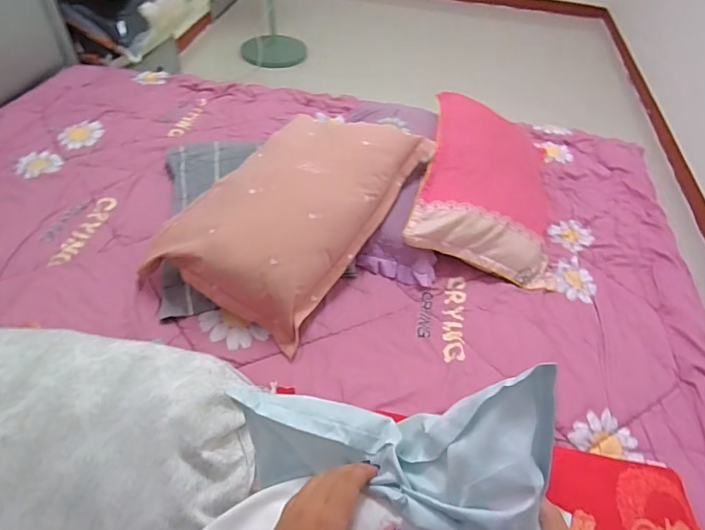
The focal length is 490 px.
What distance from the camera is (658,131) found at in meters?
2.400

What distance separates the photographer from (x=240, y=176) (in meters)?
1.173

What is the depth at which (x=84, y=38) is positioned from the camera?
177.5cm

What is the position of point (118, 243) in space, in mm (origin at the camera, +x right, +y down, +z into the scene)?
(-574, -54, 1222)

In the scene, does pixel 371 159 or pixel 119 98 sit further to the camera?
pixel 119 98

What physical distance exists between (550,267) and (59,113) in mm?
1528

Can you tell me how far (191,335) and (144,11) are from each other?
142.7cm

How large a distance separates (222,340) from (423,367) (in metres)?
0.424

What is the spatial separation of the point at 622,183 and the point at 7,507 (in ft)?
5.196

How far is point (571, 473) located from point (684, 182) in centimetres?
191.0

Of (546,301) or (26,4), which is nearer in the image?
(546,301)

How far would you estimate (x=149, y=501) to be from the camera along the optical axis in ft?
2.006

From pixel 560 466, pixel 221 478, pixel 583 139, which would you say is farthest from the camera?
pixel 583 139

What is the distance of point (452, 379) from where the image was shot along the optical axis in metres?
0.990

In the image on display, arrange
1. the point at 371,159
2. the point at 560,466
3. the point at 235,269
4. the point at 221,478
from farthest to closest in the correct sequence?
the point at 371,159 → the point at 235,269 → the point at 560,466 → the point at 221,478

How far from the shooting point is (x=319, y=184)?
1.076m

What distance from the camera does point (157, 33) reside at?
75.82 inches

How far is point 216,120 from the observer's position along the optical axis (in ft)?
5.334

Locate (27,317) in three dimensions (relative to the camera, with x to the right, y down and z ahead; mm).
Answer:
(-657, 105, 1013)

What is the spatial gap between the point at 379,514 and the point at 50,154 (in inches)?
57.07

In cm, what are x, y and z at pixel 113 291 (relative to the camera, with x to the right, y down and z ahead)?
(-53.0, 5.8, 110.7)

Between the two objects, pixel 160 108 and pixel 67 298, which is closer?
pixel 67 298

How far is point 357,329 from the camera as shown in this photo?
3.542 ft
